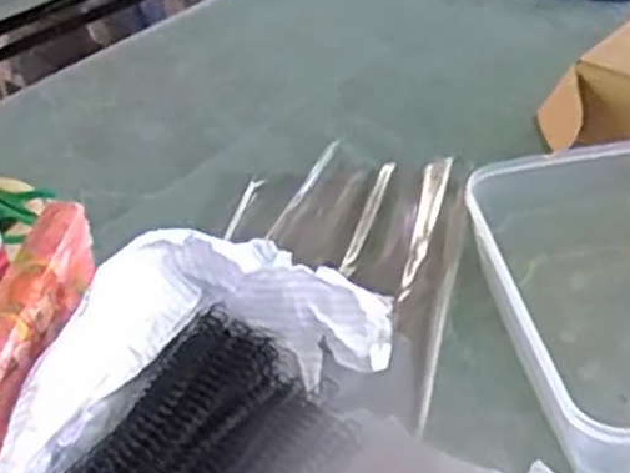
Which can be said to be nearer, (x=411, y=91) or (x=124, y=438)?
(x=124, y=438)

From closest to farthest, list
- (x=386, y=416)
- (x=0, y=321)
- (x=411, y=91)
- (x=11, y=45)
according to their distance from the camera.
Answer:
(x=0, y=321), (x=386, y=416), (x=411, y=91), (x=11, y=45)

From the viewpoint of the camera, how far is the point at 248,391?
1.893 ft

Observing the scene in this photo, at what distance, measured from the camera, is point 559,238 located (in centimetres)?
68.1

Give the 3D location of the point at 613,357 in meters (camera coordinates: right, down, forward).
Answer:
(0.183, 0.074, 0.605)

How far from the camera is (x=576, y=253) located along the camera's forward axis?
677 millimetres

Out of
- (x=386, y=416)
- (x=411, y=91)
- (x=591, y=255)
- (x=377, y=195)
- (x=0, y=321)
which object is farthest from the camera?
(x=411, y=91)

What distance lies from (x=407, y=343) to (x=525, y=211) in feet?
0.423

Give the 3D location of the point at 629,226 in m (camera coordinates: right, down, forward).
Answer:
(0.217, -0.007, 0.673)

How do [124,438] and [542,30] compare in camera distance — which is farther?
[542,30]

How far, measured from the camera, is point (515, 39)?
944 mm

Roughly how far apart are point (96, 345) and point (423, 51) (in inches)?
20.06

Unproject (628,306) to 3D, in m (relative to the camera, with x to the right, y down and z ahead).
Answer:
(0.207, 0.046, 0.647)

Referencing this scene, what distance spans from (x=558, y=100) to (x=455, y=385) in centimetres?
27.7

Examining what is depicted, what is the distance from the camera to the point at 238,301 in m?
0.586

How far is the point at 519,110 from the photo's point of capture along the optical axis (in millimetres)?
862

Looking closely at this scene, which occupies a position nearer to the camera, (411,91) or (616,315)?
(616,315)

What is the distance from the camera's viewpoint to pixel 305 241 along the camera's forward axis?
2.419ft

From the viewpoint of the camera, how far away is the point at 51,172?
2.700ft

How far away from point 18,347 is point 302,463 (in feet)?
0.553

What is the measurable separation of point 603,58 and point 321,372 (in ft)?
1.123

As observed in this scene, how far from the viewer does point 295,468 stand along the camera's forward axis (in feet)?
1.841

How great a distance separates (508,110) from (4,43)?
3.574ft
